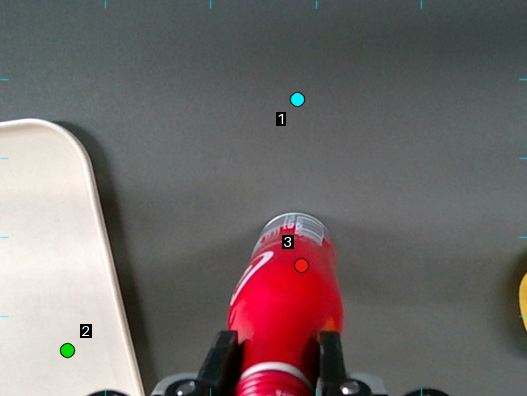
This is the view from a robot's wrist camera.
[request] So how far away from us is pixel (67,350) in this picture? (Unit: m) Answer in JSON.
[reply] {"estimate_m": 0.316}
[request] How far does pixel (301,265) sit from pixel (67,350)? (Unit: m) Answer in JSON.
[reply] {"estimate_m": 0.225}
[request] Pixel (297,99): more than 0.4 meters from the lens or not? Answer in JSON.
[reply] {"estimate": false}
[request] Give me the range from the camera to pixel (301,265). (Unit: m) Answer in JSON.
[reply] {"estimate_m": 0.177}
